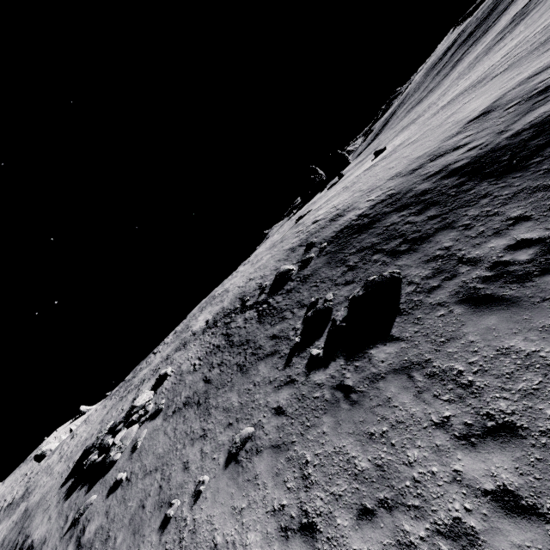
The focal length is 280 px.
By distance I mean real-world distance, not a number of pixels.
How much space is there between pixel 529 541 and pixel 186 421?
458 inches

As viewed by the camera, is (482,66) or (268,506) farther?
(482,66)

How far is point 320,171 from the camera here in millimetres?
72562

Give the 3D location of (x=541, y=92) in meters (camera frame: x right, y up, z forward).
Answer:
(11.36, 7.78, 11.71)

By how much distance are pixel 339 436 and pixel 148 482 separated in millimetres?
8383

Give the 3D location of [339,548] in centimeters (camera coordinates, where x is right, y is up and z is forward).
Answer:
(116, -495, 497)

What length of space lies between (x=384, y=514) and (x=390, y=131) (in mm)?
74407

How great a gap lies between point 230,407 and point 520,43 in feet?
114

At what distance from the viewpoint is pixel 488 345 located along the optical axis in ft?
19.0

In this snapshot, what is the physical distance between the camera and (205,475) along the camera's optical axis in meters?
8.73

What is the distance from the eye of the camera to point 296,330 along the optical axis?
11789 mm

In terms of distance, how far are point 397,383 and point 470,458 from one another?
6.90 ft

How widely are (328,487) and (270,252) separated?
2360cm

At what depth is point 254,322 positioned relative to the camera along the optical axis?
1549 cm

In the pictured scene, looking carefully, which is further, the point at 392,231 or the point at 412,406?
the point at 392,231

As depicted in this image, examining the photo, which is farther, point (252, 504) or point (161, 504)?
point (161, 504)

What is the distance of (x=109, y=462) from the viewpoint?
13.3 metres

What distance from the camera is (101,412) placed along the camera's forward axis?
25.6m

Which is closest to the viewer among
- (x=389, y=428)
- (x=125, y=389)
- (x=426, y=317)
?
(x=389, y=428)

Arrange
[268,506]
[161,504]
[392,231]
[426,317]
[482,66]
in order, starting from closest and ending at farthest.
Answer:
[268,506]
[426,317]
[161,504]
[392,231]
[482,66]

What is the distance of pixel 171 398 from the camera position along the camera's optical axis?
15.0 metres

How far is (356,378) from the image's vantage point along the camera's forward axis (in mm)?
7660

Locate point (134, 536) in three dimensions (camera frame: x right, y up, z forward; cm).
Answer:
(-445, -830, 872)
